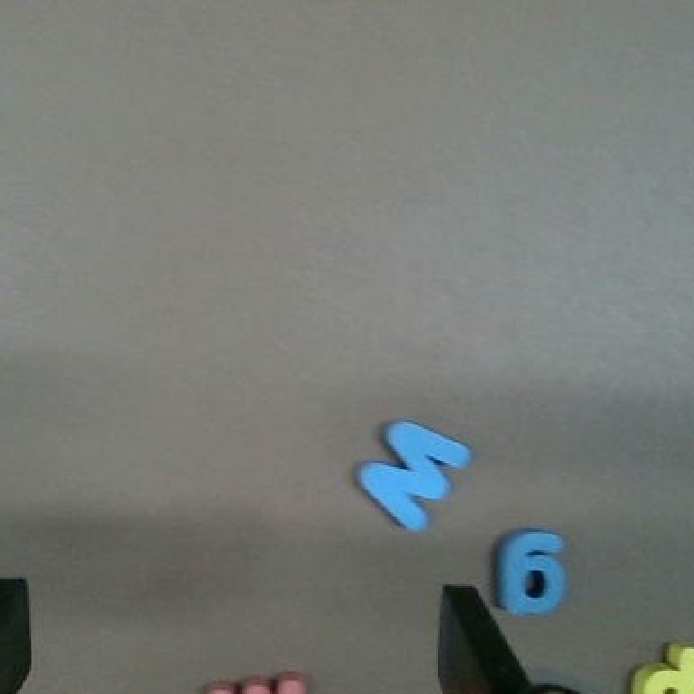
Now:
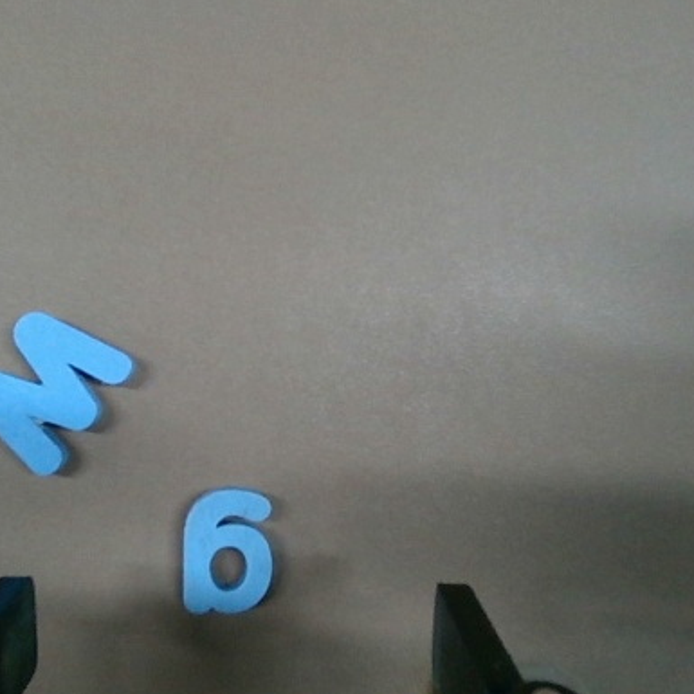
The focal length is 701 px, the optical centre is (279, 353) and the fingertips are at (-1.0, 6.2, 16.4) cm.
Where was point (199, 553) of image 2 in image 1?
[515, 574]
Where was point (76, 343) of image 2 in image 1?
[431, 440]
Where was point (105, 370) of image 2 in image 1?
[451, 458]
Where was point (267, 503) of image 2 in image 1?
[561, 541]
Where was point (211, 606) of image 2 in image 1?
[527, 610]
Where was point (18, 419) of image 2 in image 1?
[396, 494]
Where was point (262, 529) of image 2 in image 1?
[558, 558]
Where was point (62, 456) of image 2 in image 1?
[424, 517]
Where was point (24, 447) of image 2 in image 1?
[399, 513]
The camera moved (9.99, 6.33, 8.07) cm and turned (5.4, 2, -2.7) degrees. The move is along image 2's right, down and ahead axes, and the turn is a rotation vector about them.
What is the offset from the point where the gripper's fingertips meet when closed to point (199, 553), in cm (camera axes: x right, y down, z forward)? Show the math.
Same point in image 1: (515, 574)
Lens distortion: small
Without the rotation = (515, 574) rotated by (-5.4, -2, 2.7) degrees = (483, 657)
Disparity in x = 483 - 199 = 284 px
Pixels from centre = 483 - 279 = 204 px
Depth = (focal length * move right - pixels from centre * move ahead) / disparity = (701 * 9.99 - 204 * 8.07) / 284 = (7002.99 - 1646.28) / 284 = 5356.71 / 284 = 18.9 cm
Right of the camera = (x - centre x) * depth / focal length = (199 - 279) * 18.9 / 701 = -2.2 cm
Down from the camera = (y - centre y) * depth / focal length = (553 - 353) * 18.9 / 701 = 5.4 cm
Offset = (right, down, depth) - fingertips = (-2.2, 5.4, 18.9) - (-1.0, 6.2, 16.4) = (-1.2, -0.8, 2.5) cm
Between the fingers? no
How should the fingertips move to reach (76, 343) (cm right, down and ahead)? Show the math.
Same point in image 1: (431, 440)
Lens distortion: small
Without the rotation = (431, 440) rotated by (-5.4, -2, 2.7) degrees = (402, 514)
Disparity in x = 402 - 76 = 326 px
Pixels from centre = 402 - 279 = 123 px
Depth = (focal length * move right - pixels from centre * move ahead) / disparity = (701 * 9.99 - 123 * 8.07) / 326 = (7002.99 - 992.61) / 326 = 6010.38 / 326 = 18.4 cm
Right of the camera = (x - centre x) * depth / focal length = (76 - 279) * 18.4 / 701 = -5.3 cm
Down from the camera = (y - centre y) * depth / focal length = (343 - 353) * 18.4 / 701 = -0.3 cm
Offset = (right, down, depth) - fingertips = (-5.3, -0.3, 18.4) - (-1.0, 6.2, 16.4) = (-4.3, -6.5, 2.0) cm
Between the fingers? no
